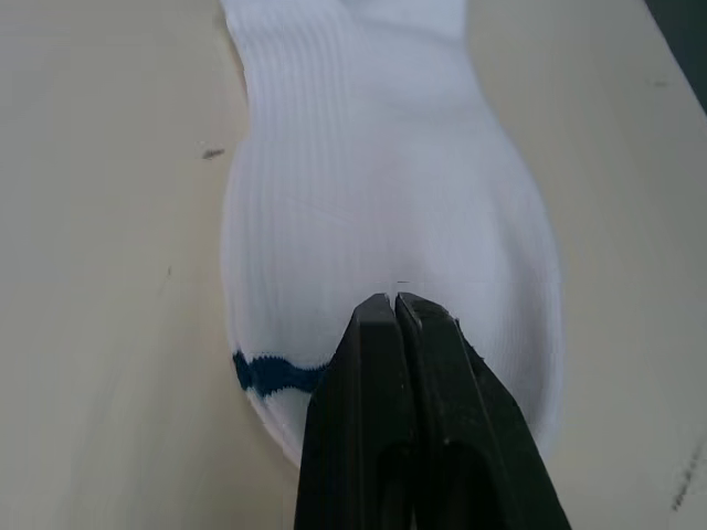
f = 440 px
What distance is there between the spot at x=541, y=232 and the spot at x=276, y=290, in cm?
Approximately 6.8 centimetres.
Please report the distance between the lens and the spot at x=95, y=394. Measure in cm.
Roughly 10.5 centimetres.
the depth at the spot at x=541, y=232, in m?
The camera is 0.110 metres from the spot at x=541, y=232.
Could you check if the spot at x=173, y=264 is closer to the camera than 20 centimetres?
Yes.
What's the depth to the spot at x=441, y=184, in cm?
It's 11.7 centimetres away.
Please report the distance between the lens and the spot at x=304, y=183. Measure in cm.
Roughly 11.5 centimetres from the viewpoint.
